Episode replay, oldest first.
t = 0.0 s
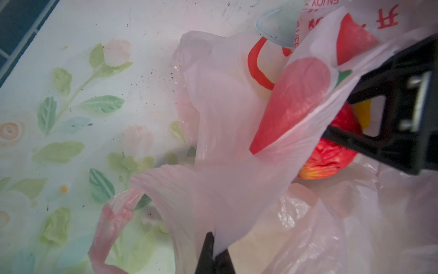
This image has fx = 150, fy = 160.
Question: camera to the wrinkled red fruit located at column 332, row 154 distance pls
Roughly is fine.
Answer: Around 12 cm.

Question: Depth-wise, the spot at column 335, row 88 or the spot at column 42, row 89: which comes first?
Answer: The spot at column 335, row 88 sits closer.

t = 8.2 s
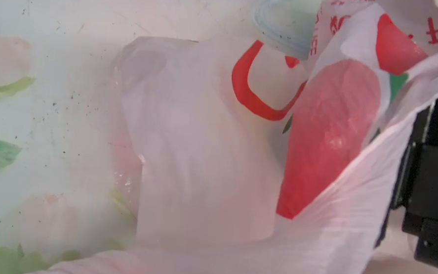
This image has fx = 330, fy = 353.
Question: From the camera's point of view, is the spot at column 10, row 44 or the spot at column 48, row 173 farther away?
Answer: Farther: the spot at column 10, row 44

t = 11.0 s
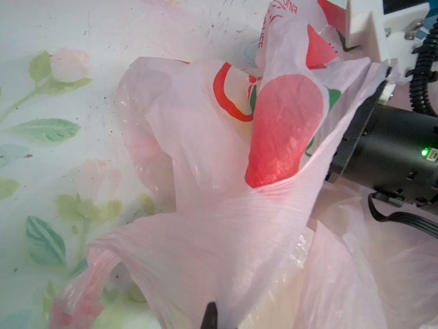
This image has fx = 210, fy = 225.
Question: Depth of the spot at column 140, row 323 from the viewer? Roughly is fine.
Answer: Roughly 17 cm.

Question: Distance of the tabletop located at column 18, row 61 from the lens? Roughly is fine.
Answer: Roughly 23 cm from the viewpoint.

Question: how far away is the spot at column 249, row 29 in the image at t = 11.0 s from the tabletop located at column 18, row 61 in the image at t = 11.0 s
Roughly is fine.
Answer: Roughly 31 cm.

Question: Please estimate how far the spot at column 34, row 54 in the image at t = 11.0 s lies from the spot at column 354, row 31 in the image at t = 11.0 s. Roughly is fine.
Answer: Close to 31 cm.

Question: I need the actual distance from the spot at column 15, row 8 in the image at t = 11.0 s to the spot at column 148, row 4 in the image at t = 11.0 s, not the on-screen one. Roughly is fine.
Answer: Around 15 cm, point to point.

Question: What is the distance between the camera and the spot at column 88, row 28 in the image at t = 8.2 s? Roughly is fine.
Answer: It's about 31 cm away.

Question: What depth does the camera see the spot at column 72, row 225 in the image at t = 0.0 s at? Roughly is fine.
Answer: Close to 17 cm.

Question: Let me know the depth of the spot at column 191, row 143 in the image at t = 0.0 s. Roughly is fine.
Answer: Depth: 21 cm.

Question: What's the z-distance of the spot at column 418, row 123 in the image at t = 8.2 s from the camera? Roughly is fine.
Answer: About 12 cm from the camera.

